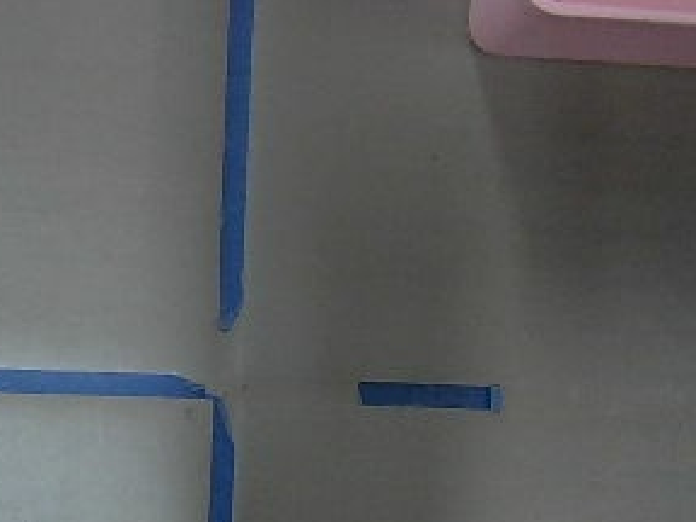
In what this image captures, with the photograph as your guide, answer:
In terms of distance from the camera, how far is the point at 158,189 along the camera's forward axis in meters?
0.47

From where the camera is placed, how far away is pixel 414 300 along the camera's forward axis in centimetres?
48.2

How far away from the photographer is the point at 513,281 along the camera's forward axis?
48.8 cm

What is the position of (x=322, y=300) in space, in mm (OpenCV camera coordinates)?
(-11, 17, 477)

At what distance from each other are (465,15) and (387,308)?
0.12m

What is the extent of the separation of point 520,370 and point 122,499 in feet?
0.58

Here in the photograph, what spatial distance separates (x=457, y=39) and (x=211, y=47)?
10.2 centimetres

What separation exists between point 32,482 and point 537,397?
0.716 ft

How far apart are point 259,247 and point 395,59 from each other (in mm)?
96

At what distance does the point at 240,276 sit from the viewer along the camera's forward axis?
47.2cm

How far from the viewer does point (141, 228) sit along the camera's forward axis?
46.7cm

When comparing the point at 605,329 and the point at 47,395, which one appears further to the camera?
the point at 605,329

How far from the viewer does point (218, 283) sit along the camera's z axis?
0.47 meters

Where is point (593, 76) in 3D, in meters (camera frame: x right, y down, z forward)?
(0.100, -0.075, 0.495)

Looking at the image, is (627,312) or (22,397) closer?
(22,397)

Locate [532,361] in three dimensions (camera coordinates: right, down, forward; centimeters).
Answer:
(7.8, 4.3, 48.8)

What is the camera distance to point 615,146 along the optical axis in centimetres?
49.5

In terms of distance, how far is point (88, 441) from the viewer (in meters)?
0.46

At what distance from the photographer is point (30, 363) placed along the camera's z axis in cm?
45.9

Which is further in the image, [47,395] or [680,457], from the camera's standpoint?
[680,457]

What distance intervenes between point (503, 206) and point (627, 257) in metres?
0.06
